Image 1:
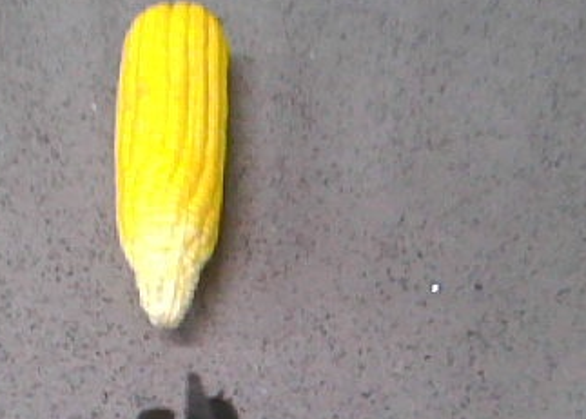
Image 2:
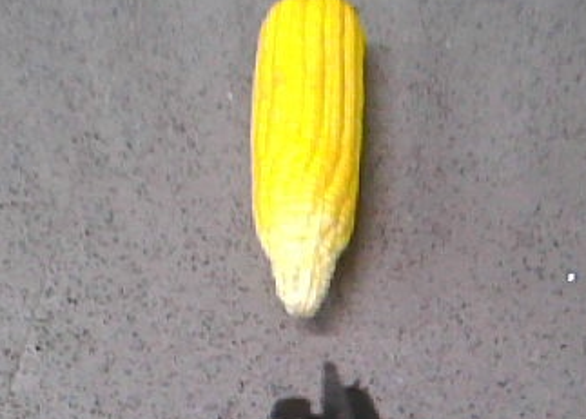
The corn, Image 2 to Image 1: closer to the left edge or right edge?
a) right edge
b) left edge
b
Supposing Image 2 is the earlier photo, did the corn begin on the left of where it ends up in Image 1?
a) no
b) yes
a
